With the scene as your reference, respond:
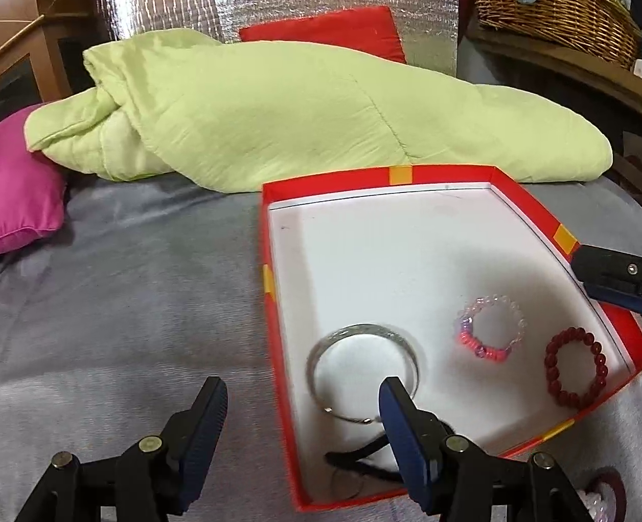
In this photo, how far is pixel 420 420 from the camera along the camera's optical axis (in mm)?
83

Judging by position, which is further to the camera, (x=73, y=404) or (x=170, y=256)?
(x=170, y=256)

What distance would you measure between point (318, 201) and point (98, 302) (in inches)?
9.24

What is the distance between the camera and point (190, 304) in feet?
0.74

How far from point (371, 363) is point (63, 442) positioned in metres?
0.22

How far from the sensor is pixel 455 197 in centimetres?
31.1

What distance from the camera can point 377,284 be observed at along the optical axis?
0.739 ft

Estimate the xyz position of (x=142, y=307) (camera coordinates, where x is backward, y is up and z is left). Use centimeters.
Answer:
(-22.6, -3.5, 14.6)

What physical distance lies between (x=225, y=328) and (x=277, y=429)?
0.08 metres

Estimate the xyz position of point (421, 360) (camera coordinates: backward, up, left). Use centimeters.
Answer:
(-17.7, -5.8, -6.2)

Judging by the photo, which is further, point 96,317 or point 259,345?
point 96,317

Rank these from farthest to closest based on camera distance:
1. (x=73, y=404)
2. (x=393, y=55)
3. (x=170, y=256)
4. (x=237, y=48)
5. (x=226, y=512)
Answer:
(x=393, y=55) → (x=237, y=48) → (x=170, y=256) → (x=73, y=404) → (x=226, y=512)

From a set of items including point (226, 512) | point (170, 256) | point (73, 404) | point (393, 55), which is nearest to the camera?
point (226, 512)

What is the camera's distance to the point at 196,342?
200 mm

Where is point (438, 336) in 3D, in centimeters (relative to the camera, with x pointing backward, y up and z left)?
(-18.8, -4.7, -7.6)

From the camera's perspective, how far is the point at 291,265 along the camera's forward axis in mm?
246

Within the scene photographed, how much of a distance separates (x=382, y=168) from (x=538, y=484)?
0.961 feet

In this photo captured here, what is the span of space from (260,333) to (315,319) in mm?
39

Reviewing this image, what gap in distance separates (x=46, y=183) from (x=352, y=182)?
384 mm

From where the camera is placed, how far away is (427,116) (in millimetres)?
325

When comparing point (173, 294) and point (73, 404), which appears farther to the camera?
point (173, 294)

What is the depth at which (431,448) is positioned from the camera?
7.0 centimetres

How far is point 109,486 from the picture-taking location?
51 mm
